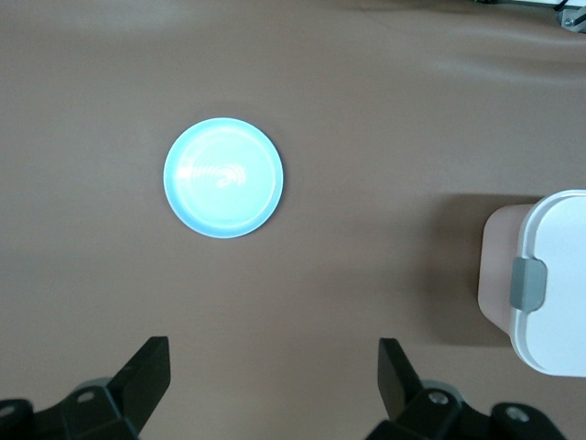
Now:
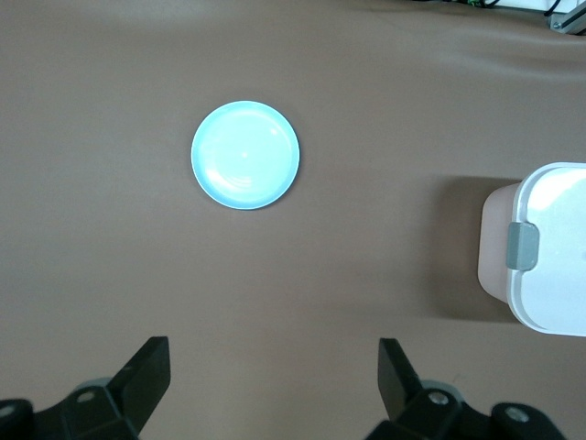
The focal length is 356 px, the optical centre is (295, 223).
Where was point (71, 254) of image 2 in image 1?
[40, 289]
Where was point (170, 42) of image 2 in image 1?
[135, 52]
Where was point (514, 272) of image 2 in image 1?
[518, 312]
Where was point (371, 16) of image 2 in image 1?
[360, 17]
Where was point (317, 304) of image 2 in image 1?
[306, 335]
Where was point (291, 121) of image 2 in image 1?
[273, 139]
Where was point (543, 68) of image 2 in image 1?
[552, 71]
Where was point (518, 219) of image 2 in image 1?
[524, 254]
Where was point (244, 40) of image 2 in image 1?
[218, 48]
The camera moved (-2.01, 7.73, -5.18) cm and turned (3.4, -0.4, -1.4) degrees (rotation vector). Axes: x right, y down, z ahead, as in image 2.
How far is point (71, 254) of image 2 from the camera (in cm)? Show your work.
Match in image 1: (40, 289)
Lens distortion: small
Without the rotation = (40, 289) rotated by (-3.4, 0.4, 1.4) degrees = (39, 304)
Disparity in y = 304 - 254 = 50 px
Pixels from centre = 304 - 223 = 81 px
Depth = (focal length * move down - pixels from centre * move ahead) / disparity = (356 * 7.73 - 81 * (-5.18)) / 50 = (2751.88 - (-419.58)) / 50 = 3171.46 / 50 = 63.4 cm
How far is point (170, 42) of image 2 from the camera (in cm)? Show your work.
Match in image 1: (135, 52)
Lens distortion: small
Without the rotation = (135, 52) rotated by (-3.4, 0.4, 1.4) degrees = (146, 74)
Disparity in y = 74 - 42 = 32 px
Pixels from centre = 74 - 223 = -149 px
Depth = (focal length * move down - pixels from centre * move ahead) / disparity = (356 * 7.73 - (-149) * (-5.18)) / 32 = (2751.88 - 771.82) / 32 = 1980.06 / 32 = 61.9 cm
